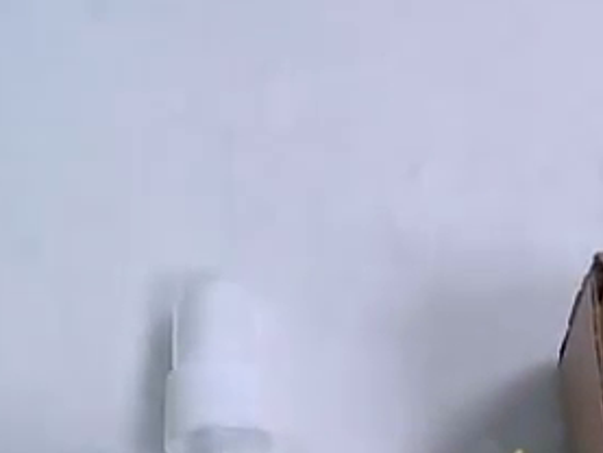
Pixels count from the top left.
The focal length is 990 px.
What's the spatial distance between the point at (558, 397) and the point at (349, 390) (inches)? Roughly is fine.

2

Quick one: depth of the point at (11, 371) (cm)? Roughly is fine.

23

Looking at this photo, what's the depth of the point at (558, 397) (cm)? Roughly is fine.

22

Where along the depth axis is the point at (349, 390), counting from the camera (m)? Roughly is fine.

0.22

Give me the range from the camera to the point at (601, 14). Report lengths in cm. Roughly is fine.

26

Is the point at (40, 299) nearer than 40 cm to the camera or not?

Yes.

